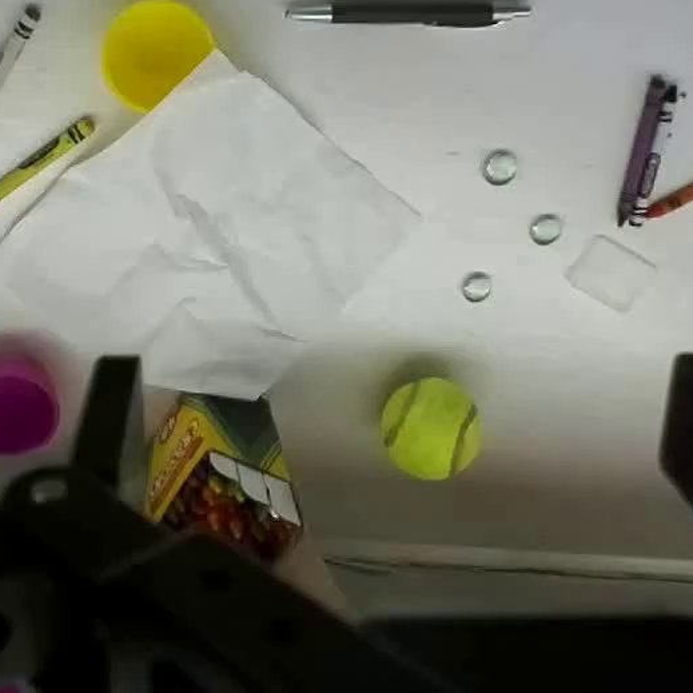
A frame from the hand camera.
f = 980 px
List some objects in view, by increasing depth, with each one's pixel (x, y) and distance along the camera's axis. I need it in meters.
- yellow crayon box: [218, 468], 0.552 m
- purple crayon: [652, 134], 0.581 m
- green tennis ball: [430, 427], 0.627 m

